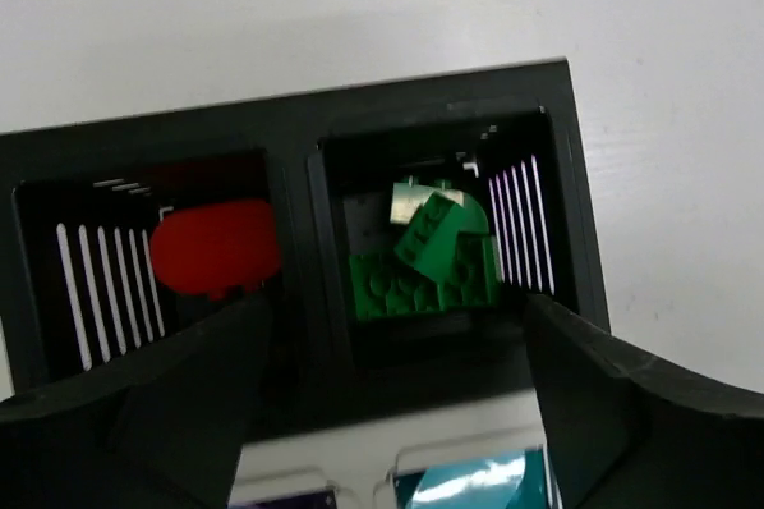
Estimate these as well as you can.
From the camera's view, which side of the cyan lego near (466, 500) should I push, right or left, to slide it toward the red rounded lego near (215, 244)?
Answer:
right
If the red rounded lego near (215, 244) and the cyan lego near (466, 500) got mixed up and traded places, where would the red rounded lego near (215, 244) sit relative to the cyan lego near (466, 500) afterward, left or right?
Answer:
right
